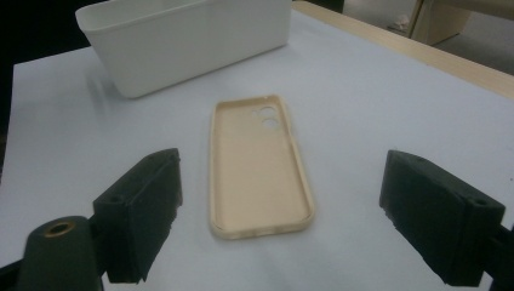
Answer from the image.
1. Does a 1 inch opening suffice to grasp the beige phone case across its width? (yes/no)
No.
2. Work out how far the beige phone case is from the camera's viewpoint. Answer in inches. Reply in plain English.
The depth is 9 inches.
